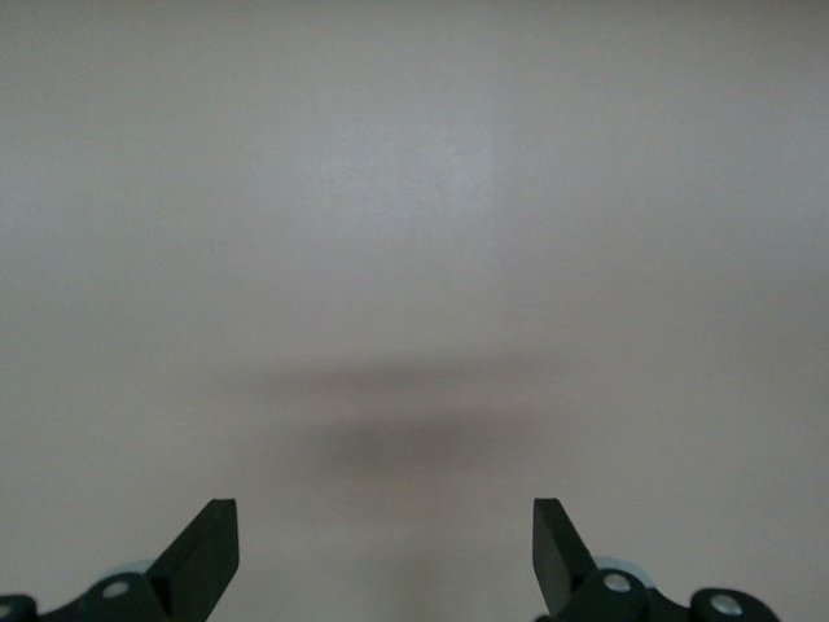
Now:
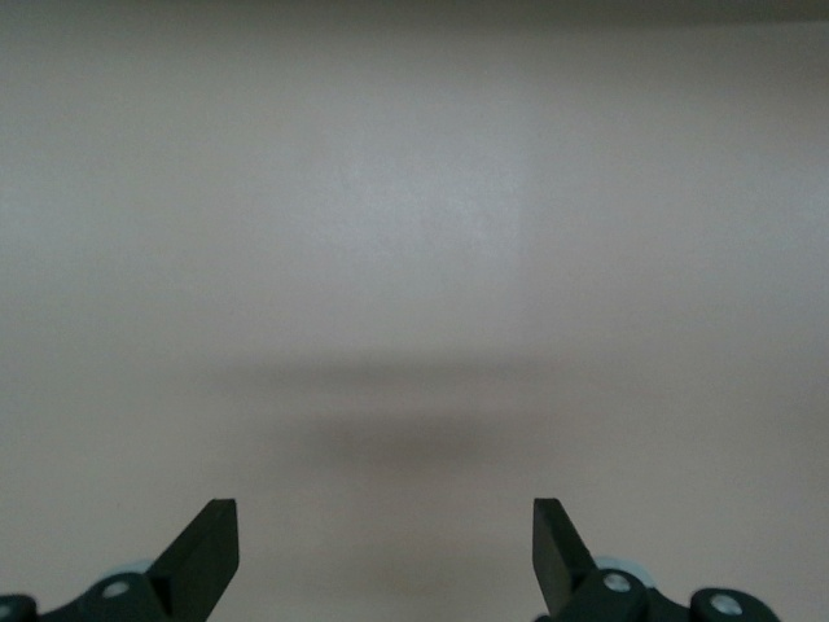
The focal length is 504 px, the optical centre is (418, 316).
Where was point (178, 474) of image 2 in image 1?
[168, 411]
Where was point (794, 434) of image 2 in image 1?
[772, 349]
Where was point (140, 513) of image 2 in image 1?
[134, 451]
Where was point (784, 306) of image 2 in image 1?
[759, 221]
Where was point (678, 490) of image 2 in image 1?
[659, 408]
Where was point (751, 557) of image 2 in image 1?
[733, 471]
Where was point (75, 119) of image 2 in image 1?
[42, 58]
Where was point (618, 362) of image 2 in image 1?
[596, 283]
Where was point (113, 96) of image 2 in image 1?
[78, 32]
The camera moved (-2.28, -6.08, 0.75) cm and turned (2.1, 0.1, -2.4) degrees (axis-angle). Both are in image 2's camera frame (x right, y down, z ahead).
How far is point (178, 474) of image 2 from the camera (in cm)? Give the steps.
In image 1: (168, 411)
Lens distortion: small
Without the rotation = (168, 411) rotated by (-2.1, -0.1, 2.4) degrees = (161, 420)
Disparity in y = 420 - 474 = -54 px
Pixels from centre = 420 - 316 = 104 px
Depth = (focal length * move down - pixels from centre * move ahead) / disparity = (504 * (-6.08) - 104 * 0.75) / (-54) = (-3064.32 - 78) / (-54) = -3142.32 / (-54) = 58.2 cm
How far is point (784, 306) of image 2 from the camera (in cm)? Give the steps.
In image 1: (759, 221)
Lens distortion: small
Without the rotation = (759, 221) rotated by (-2.1, -0.1, 2.4) degrees = (759, 254)
Disparity in y = 254 - 306 = -52 px
Pixels from centre = 254 - 316 = -62 px
Depth = (focal length * move down - pixels from centre * move ahead) / disparity = (504 * (-6.08) - (-62) * 0.75) / (-52) = (-3064.32 - (-46.5)) / (-52) = -3017.82 / (-52) = 58.0 cm
